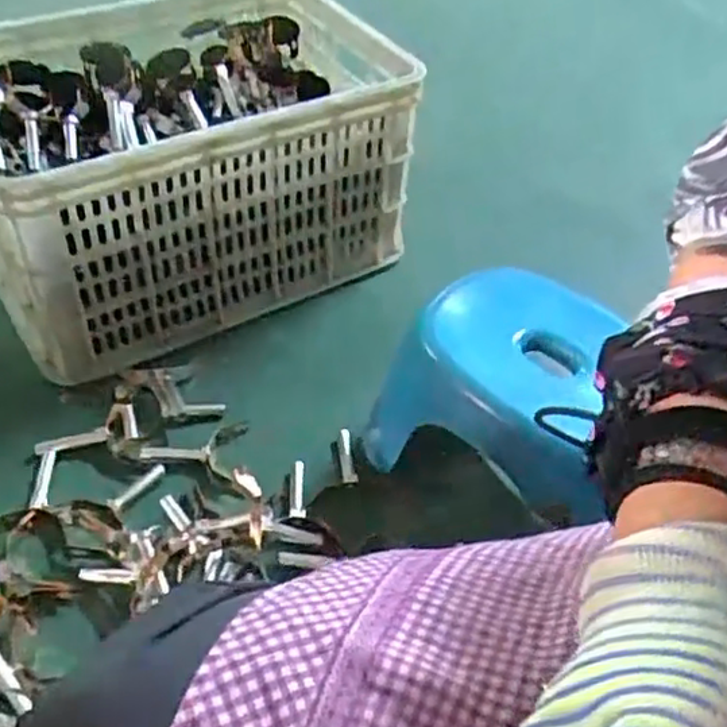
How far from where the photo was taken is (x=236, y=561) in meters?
0.831

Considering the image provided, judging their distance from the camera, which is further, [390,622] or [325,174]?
[325,174]

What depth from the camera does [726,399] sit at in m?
0.293

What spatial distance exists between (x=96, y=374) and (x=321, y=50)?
595mm

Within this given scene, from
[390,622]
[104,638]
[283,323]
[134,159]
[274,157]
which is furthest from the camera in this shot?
[283,323]

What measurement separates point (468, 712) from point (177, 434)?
70.8 cm

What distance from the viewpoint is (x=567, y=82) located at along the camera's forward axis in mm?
1364

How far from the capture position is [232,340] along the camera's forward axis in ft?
3.649

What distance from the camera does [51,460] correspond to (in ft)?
3.016

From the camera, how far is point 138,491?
906mm

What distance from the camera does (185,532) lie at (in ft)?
2.694

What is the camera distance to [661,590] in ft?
0.784

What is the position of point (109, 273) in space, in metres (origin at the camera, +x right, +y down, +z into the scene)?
(-0.296, -0.106, 0.944)

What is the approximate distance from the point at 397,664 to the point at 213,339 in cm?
81.6

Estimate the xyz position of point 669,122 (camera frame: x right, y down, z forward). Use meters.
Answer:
(0.599, -0.473, 1.562)

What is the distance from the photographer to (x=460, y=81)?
3.906 feet

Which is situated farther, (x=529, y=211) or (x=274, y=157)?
(x=529, y=211)

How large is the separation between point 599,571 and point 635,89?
56.41 inches

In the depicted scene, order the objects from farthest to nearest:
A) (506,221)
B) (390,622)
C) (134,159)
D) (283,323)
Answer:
1. (506,221)
2. (283,323)
3. (134,159)
4. (390,622)

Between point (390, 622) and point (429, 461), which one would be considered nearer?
point (390, 622)

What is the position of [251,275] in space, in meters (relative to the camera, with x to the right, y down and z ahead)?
(-0.149, -0.117, 1.076)

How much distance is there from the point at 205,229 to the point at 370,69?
0.352 meters

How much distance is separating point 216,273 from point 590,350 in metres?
0.486
